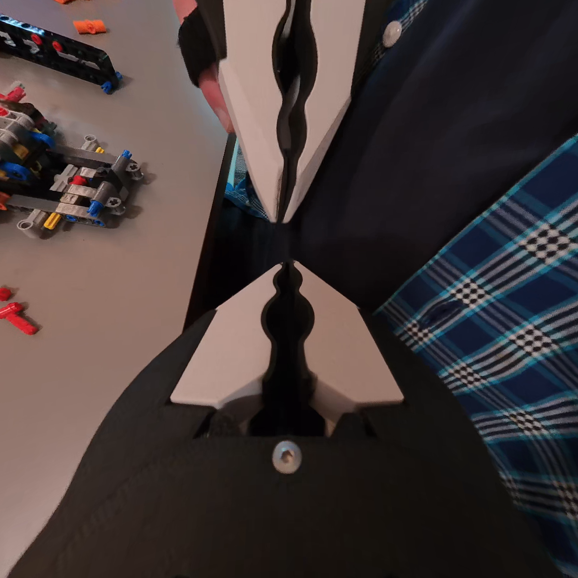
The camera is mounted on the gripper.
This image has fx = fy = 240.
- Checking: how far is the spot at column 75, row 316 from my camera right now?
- 5.4 inches.
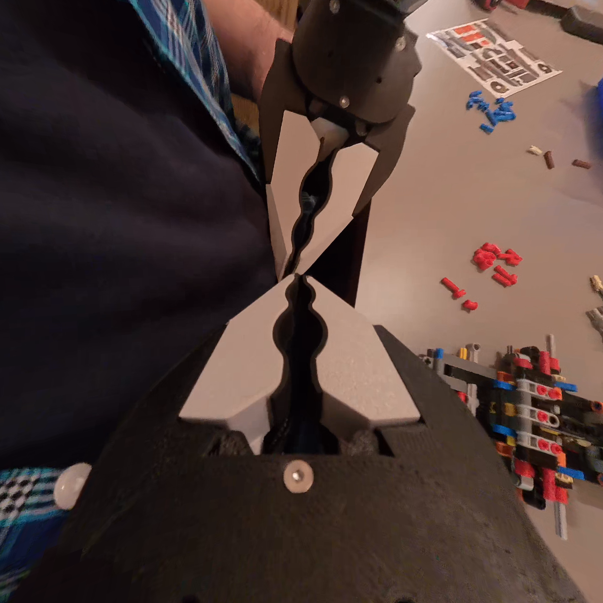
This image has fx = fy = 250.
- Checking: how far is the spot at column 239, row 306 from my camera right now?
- 5.9 inches.
